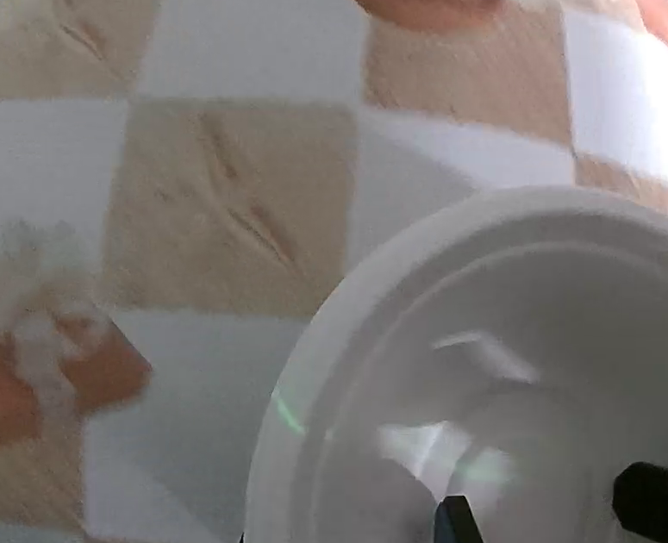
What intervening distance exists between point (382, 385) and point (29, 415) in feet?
0.363

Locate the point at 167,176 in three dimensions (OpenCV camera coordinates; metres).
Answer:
(-0.050, -0.030, 0.155)

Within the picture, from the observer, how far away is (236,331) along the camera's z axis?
15.0cm

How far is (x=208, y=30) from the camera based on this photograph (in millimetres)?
164

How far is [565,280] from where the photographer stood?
0.352 feet

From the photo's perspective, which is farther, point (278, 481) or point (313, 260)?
point (313, 260)

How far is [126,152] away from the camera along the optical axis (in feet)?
0.509

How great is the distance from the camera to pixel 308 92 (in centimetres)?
16.4

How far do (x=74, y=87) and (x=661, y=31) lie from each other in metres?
0.233

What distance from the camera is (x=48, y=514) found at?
0.443 feet

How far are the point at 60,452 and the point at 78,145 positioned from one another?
0.311 ft

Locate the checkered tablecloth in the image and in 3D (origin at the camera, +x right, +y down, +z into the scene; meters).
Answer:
(201, 52), at (-0.043, -0.074, 0.163)

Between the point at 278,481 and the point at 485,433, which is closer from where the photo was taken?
the point at 278,481

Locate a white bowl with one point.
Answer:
[546,414]

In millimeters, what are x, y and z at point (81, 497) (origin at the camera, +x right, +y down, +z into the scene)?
(-77, 64, 137)

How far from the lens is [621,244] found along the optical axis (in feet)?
0.328

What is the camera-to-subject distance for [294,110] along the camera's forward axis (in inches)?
6.39

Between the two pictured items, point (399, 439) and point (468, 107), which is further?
point (468, 107)

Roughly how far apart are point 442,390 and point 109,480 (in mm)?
100
